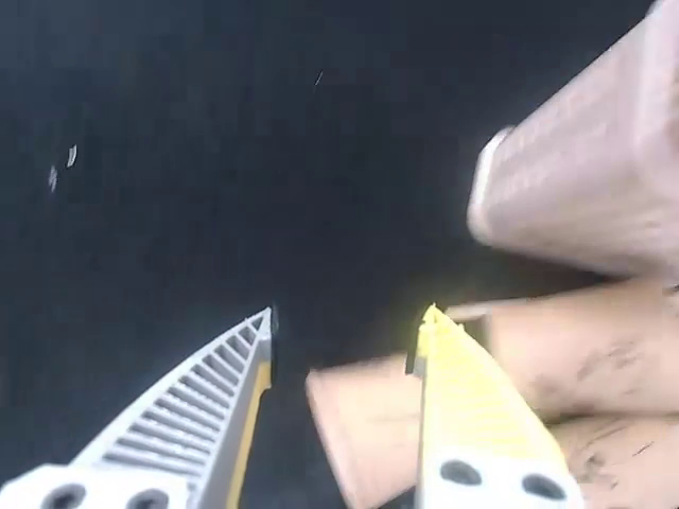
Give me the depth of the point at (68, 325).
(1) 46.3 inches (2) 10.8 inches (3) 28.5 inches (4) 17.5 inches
(2) 10.8 inches
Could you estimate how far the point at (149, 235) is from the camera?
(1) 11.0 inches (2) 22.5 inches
(1) 11.0 inches
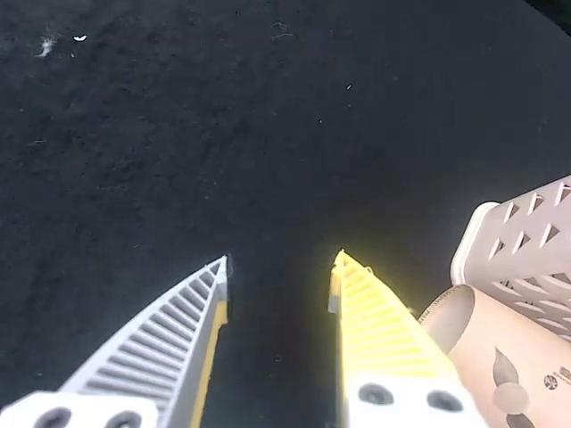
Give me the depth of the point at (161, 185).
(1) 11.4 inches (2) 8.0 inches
(2) 8.0 inches
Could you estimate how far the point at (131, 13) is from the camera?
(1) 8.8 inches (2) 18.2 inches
(1) 8.8 inches
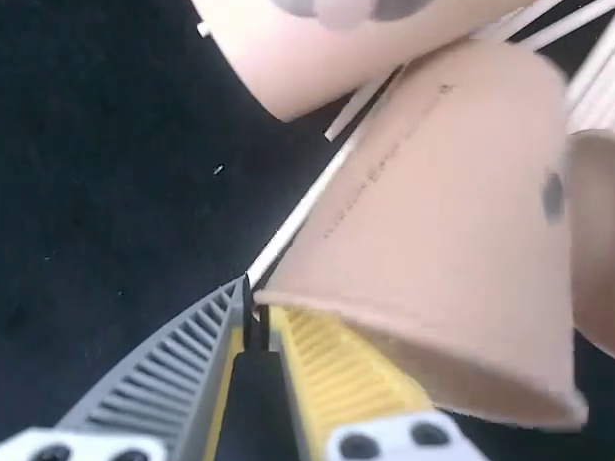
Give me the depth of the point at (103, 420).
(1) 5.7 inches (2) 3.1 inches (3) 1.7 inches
(2) 3.1 inches
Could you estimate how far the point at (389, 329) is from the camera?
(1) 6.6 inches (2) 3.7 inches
(2) 3.7 inches
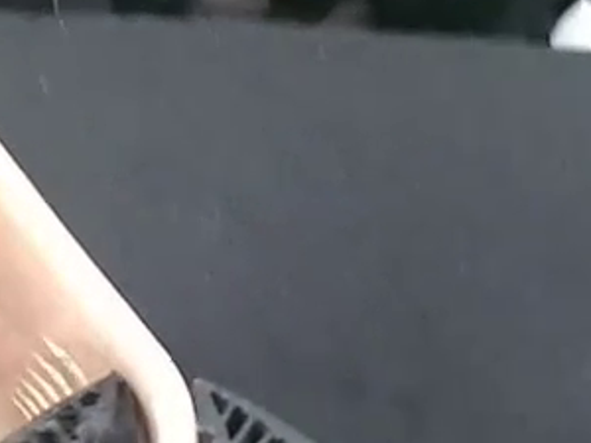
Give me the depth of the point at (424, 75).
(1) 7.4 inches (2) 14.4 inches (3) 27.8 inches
(2) 14.4 inches
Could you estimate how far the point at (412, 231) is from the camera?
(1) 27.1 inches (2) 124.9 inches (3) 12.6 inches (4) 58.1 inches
(3) 12.6 inches
